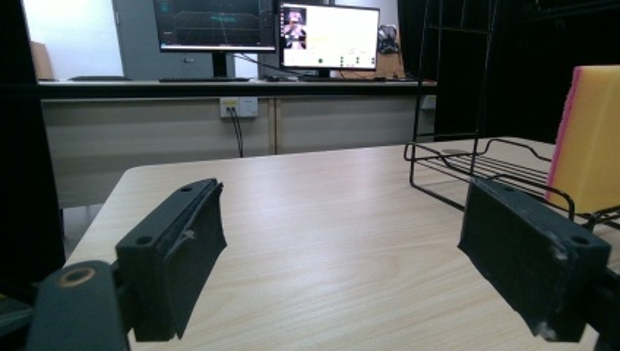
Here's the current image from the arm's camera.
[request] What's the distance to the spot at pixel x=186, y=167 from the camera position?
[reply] approx. 18.6 in
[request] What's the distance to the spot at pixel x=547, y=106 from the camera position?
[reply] approx. 42.3 in
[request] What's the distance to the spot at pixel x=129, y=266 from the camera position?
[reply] approx. 2.2 in
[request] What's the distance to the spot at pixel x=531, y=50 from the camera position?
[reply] approx. 43.5 in
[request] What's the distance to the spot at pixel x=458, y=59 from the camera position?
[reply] approx. 53.9 in
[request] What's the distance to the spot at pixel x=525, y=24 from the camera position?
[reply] approx. 43.9 in
